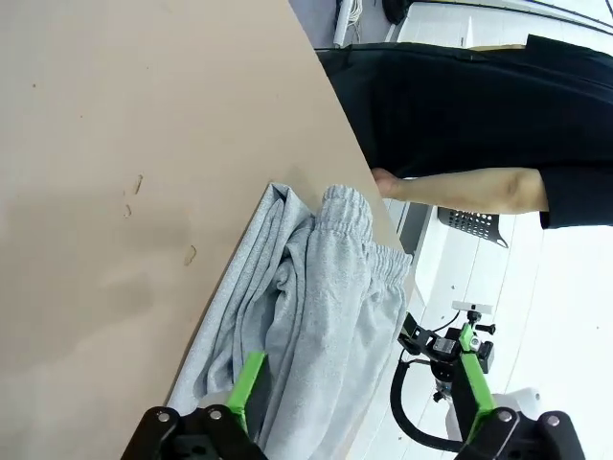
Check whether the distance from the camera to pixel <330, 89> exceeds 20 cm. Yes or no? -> yes
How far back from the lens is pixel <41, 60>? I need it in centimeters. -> It's roughly 9.5 cm from the lens.
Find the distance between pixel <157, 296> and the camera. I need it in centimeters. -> I'd estimate 17.9 cm.
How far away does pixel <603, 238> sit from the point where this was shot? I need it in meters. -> About 1.449 m.
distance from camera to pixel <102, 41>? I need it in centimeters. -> 11.6 cm or so.
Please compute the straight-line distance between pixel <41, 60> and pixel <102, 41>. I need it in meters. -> 0.030 m or so.
